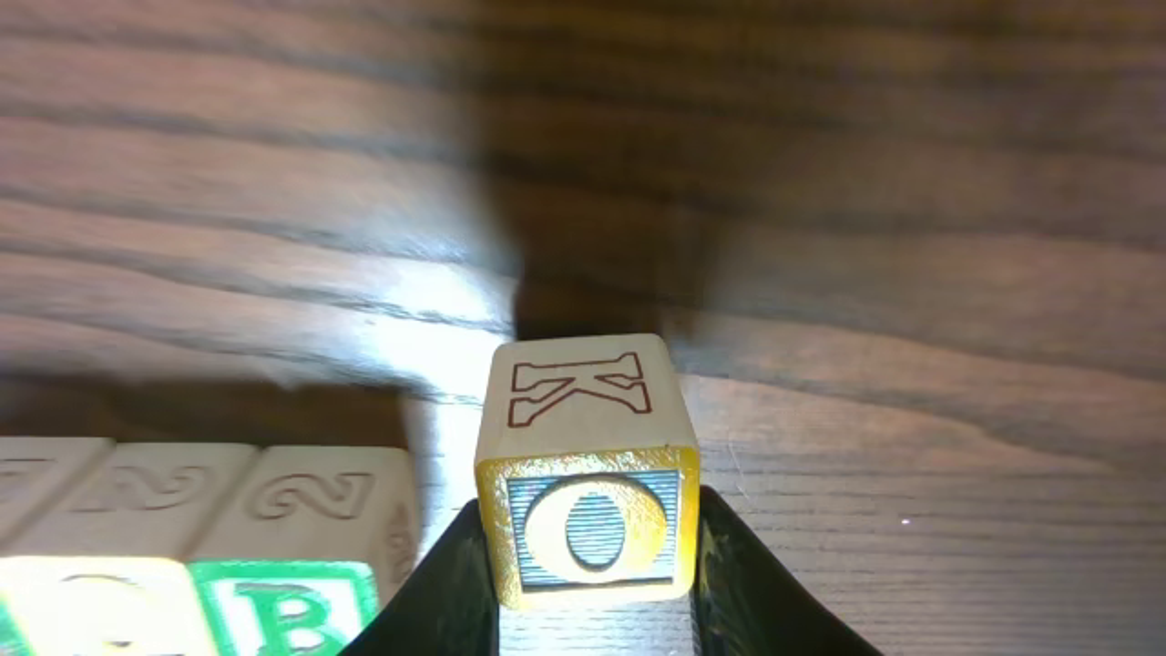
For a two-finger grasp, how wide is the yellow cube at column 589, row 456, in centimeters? Approx. 3.1 cm
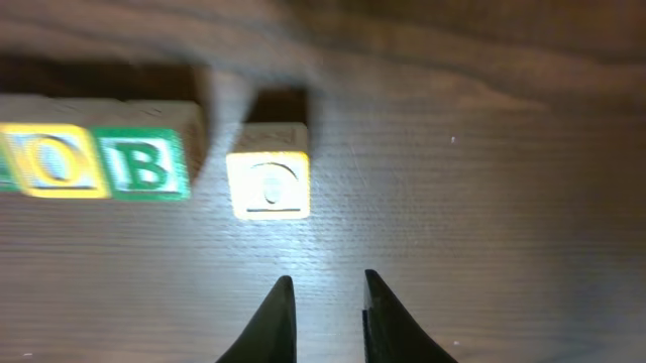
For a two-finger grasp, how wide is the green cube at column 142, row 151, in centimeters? Approx. 2.9 cm
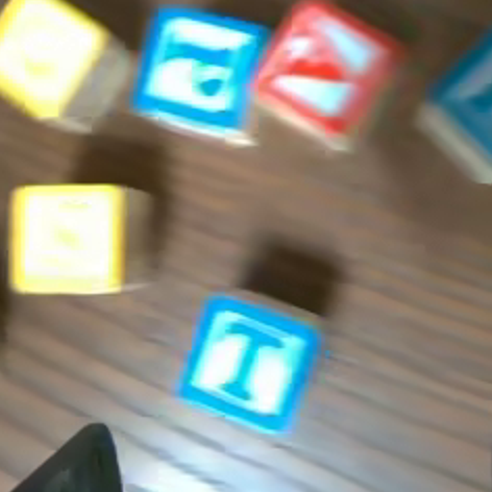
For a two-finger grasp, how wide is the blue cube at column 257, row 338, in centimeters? Approx. 3.3 cm
